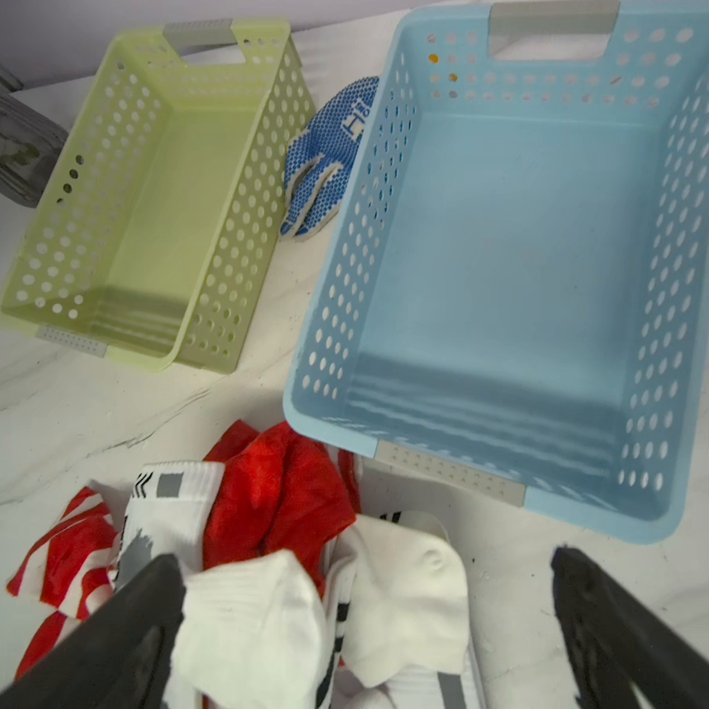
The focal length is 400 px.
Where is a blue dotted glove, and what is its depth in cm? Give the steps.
Pixel: (321, 151)
Endpoints: (294, 235), (342, 89)
Apparent span = √((342 − 294)² + (235 − 89)²) = 154 px
Real span ≈ 14.7 cm
Depth = focal length × real span / apparent span = 400 × 14.7 / 154 = 38.2 cm
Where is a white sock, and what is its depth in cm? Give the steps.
Pixel: (407, 618)
Endpoints: (351, 602), (466, 594)
Apparent span = √((466 − 351)² + (602 − 594)²) = 115 px
Real span ≈ 6.9 cm
Depth = focal length × real span / apparent span = 400 × 6.9 / 115 = 24.0 cm
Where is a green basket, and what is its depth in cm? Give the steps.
Pixel: (140, 267)
Endpoints: (64, 148), (282, 217)
Apparent span = √((282 − 64)² + (217 − 148)²) = 229 px
Real span ≈ 21.9 cm
Depth = focal length × real span / apparent span = 400 × 21.9 / 229 = 38.3 cm
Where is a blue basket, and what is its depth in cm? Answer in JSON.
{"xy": [506, 326], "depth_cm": 30.0}
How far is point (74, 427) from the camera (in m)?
0.397
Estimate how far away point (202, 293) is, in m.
0.299
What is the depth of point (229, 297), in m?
0.334
